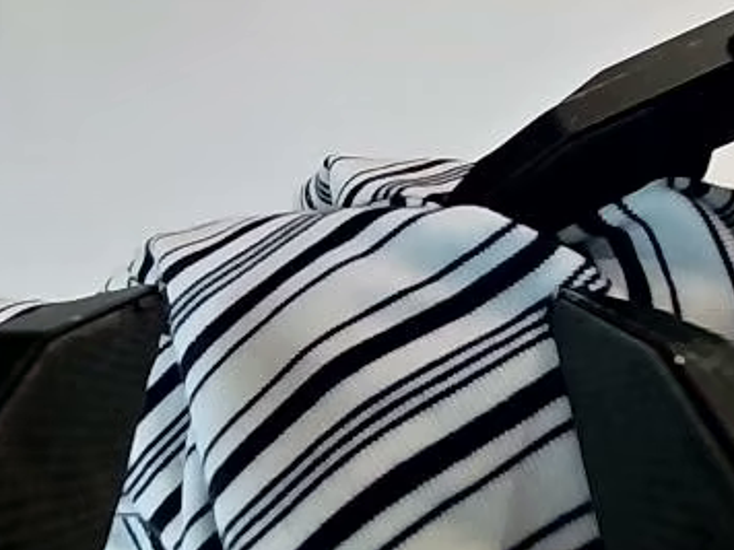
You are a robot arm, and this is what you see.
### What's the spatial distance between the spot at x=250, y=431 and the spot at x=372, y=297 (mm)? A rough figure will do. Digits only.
29

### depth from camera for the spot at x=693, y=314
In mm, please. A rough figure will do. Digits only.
104

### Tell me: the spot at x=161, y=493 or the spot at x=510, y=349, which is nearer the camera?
spot at x=510, y=349

